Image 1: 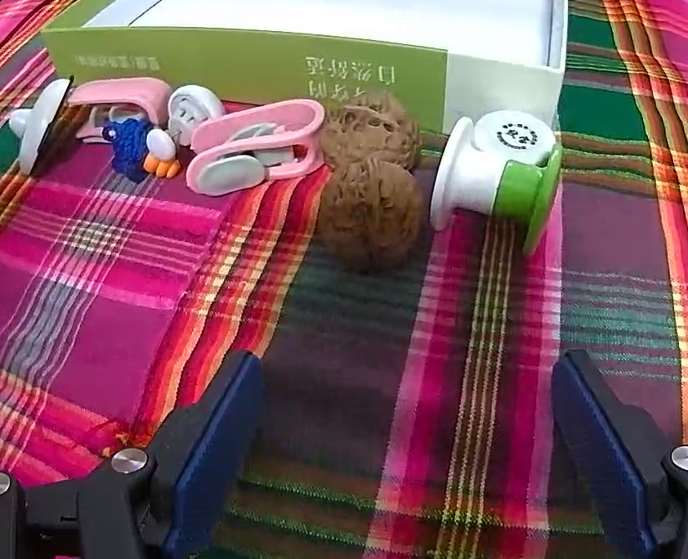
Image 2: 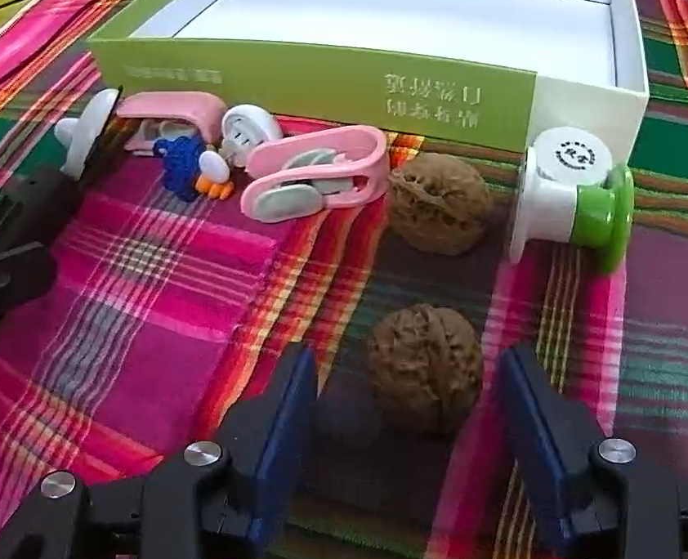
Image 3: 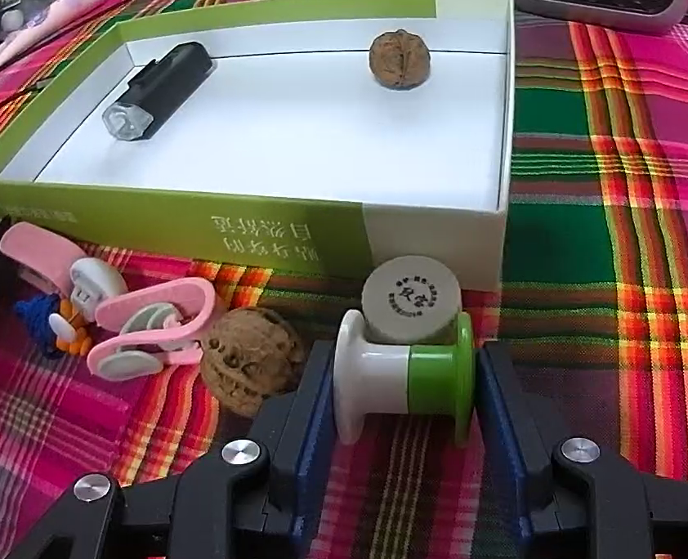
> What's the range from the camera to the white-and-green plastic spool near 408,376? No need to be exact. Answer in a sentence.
The white-and-green plastic spool near 408,376 sits 4 inches from the camera.
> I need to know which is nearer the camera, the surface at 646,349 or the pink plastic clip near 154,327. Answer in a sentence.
The nearer to the camera, of the surface at 646,349 and the pink plastic clip near 154,327, is the surface at 646,349.
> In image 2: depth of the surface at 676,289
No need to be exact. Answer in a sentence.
The distance from the camera to the surface at 676,289 comes out to 5 inches.
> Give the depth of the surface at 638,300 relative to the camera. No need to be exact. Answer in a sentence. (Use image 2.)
From the lens, the surface at 638,300 is about 5 inches away.
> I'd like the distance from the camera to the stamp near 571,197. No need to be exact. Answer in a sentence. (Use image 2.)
Seen from the camera, the stamp near 571,197 lies at a depth of 5 inches.
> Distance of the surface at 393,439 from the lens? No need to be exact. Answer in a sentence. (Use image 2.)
Seen from the camera, the surface at 393,439 lies at a depth of 5 inches.
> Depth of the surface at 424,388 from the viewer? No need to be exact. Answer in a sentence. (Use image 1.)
The surface at 424,388 has a depth from the camera of 5 inches.
